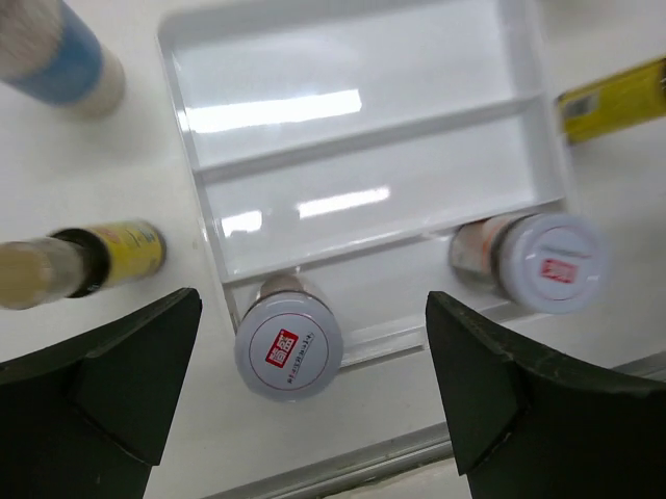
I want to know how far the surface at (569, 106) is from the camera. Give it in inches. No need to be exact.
12 inches
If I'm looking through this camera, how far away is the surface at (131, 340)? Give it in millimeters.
100 millimeters
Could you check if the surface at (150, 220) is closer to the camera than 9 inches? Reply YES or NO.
NO
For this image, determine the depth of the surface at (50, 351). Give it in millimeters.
87 millimeters
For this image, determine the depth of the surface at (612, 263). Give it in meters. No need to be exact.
0.36 meters
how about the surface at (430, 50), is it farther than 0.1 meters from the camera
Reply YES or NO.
YES
